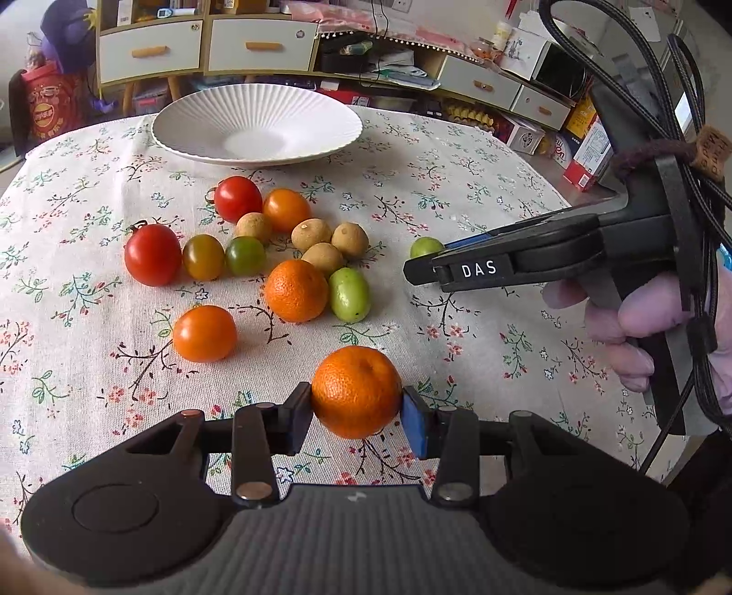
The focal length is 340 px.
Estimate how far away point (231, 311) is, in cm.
19.4
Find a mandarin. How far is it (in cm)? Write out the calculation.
Position in the image: (357, 385)
Opposite edges: (319, 419), (392, 364)
Apparent size = √((392 - 319)² + (419 - 364)²) = 91 px
True size ≈ 3.8 cm
Depth = focal length · true size / apparent size = 340 · 3.8 / 91 = 14.2 cm
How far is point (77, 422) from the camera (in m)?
0.128
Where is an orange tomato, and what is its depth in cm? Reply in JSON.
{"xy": [204, 335], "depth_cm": 15.7}
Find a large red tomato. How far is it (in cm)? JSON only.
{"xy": [153, 246], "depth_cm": 17.3}
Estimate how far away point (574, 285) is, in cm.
14.7
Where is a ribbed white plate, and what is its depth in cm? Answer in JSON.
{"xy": [255, 125], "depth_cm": 32.3}
